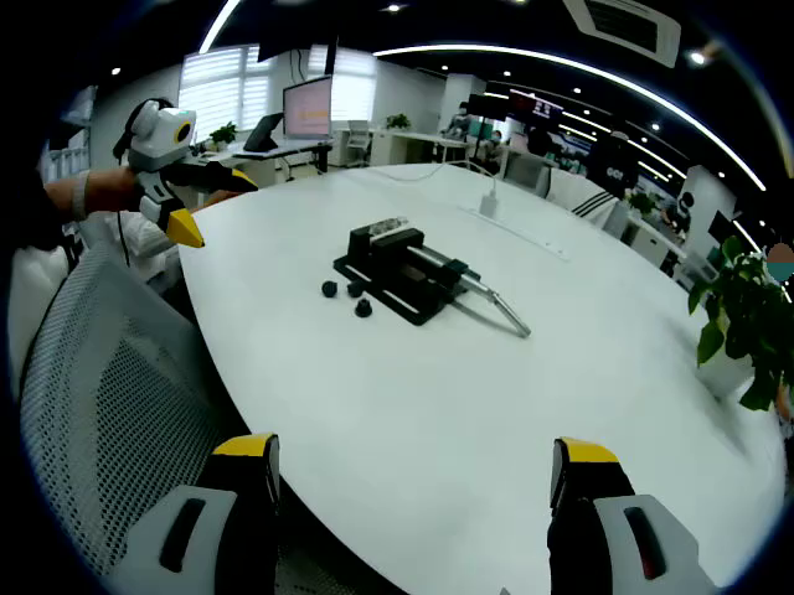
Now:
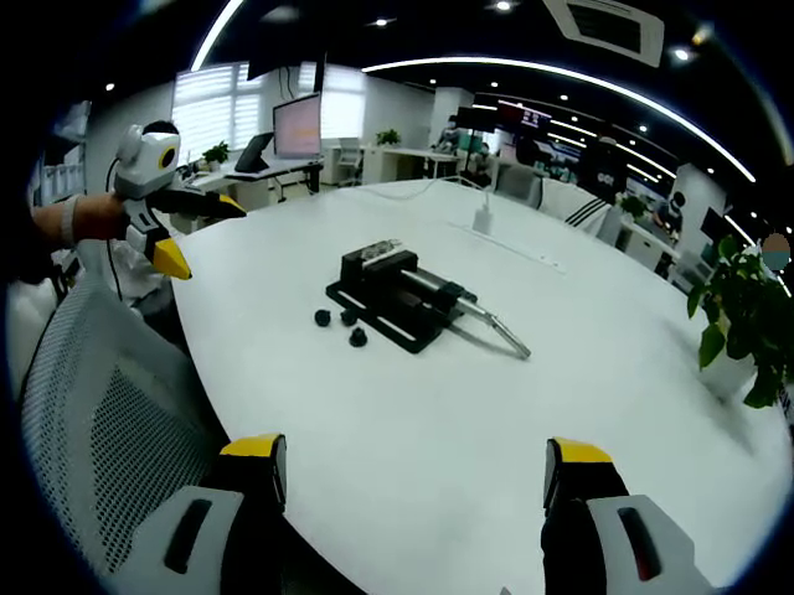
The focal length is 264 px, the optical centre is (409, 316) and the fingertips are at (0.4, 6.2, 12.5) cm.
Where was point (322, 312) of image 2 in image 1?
[329, 283]
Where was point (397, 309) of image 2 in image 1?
[402, 283]
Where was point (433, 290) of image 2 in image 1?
[438, 266]
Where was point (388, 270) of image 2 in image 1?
[395, 246]
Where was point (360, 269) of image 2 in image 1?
[367, 244]
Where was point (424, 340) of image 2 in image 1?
[428, 313]
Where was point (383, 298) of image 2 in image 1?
[389, 272]
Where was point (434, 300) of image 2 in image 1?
[439, 276]
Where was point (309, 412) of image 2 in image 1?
[312, 384]
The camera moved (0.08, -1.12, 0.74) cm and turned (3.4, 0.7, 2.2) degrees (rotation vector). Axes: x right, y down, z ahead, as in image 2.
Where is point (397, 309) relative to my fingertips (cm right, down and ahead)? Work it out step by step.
In image 1: (402, 283)
Lens distortion: small
Corrected for the turn = (402, 283) rotated by (-3.4, -0.7, -2.2) degrees = (398, 299)
Parallax in y = 299 − 309 = -10 px
Pixels from centre = 299 − 316 = -17 px
Depth = (focal length × move down − pixels from centre × move ahead) ÷ parallax = (264 × (-1.12) − (-17) × 0.74) ÷ (-10) = (-295.68 − (-12.58)) ÷ (-10) = -283.1 ÷ (-10) = 28.3 cm
Right of the camera = (x − centre x) × depth ÷ focal length = (397 − 409) × 28.3 ÷ 264 = -1.3 cm
Down from the camera = (y − centre y) × depth ÷ focal length = (309 − 316) × 28.3 ÷ 264 = -0.8 cm
From the fingertips = (right, down, depth) − fingertips = (-1.3, -0.8, 28.3) − (0.4, 6.2, 12.5) = (-1.7, -7.0, 15.8) cm
Would the fingertips close on that exact spot? no
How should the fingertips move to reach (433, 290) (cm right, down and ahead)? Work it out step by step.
In image 1: (438, 266)
Lens distortion: small
Corrected for the turn = (438, 266) rotated by (-3.4, -0.7, -2.2) degrees = (433, 281)
Parallax in y = 281 − 290 = -9 px, too small to triangulate
Depth ≈ 28.8 cm
Right of the camera = (x − centre x) × depth ÷ focal length = (433 − 409) × 28.8 ÷ 264 = 2.6 cm
Down from the camera = (y − centre y) × depth ÷ focal length = (290 − 316) × 28.8 ÷ 264 = -2.8 cm
From the fingertips = (right, down, depth) − fingertips = (2.6, -2.8, 28.8) − (0.4, 6.2, 12.5) = (2.2, -9.0, 16.3) cm
Would the fingertips close on that exact spot? no
